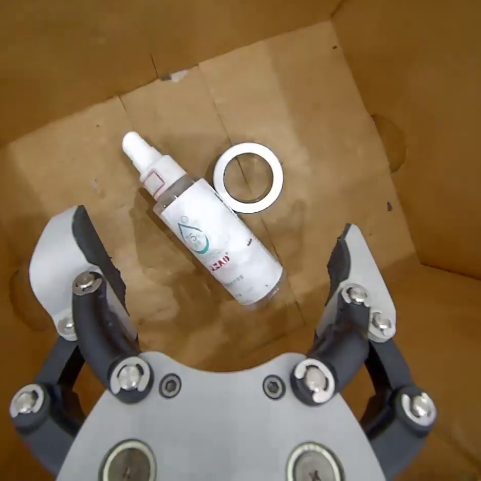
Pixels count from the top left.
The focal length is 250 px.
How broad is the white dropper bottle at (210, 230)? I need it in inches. Roughly 1.5 inches.
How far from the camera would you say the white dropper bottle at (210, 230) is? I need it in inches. Roughly 5.9 inches.
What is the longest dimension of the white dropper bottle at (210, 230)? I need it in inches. Roughly 5.5 inches.
